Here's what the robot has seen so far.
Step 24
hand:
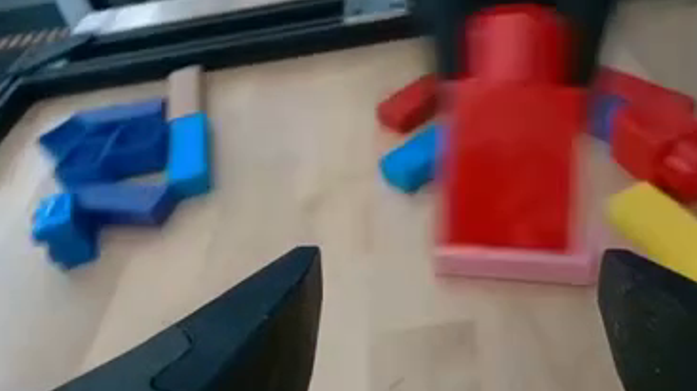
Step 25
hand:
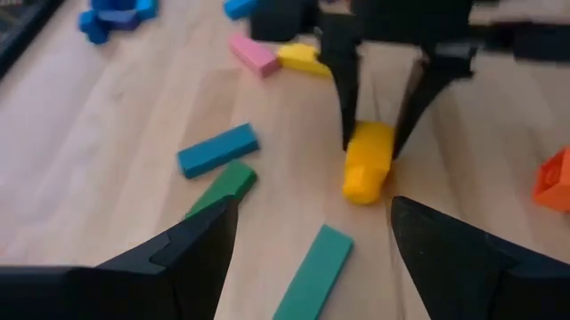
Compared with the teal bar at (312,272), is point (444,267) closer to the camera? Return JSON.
{"result": true}
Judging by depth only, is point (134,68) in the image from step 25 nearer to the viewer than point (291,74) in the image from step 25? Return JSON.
{"result": false}
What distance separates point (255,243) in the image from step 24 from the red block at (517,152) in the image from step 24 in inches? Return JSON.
{"result_in": 9}
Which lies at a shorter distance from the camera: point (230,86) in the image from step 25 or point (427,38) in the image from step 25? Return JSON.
{"result": "point (427,38) in the image from step 25"}
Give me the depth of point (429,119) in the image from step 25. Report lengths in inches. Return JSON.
{"result_in": 10}
